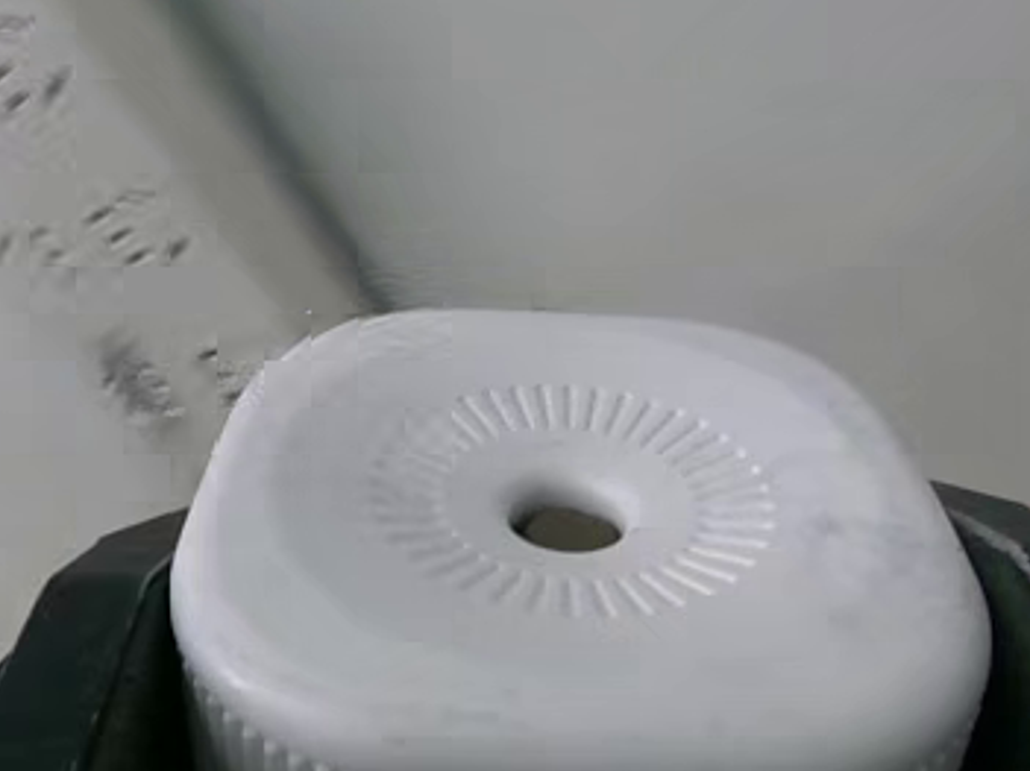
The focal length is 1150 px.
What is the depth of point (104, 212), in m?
0.290
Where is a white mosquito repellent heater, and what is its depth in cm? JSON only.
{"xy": [579, 620], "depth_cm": 7.3}
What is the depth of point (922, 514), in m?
0.082
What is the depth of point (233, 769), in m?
0.071
